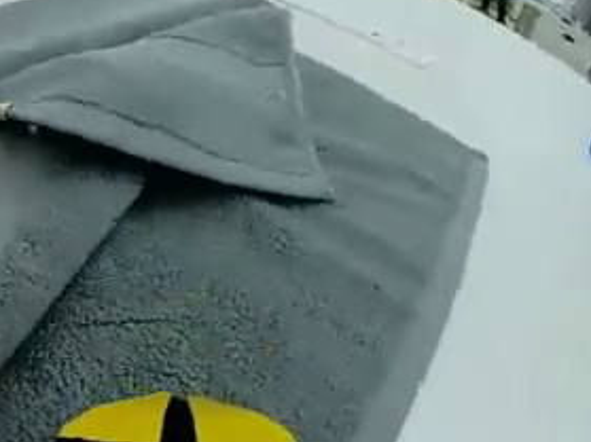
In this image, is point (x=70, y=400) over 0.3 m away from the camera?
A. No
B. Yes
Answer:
A
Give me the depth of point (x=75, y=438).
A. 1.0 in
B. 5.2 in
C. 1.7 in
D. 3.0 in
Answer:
D
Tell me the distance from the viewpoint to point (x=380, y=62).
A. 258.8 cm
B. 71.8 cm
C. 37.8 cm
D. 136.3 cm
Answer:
C
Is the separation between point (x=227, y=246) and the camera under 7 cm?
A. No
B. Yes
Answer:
A
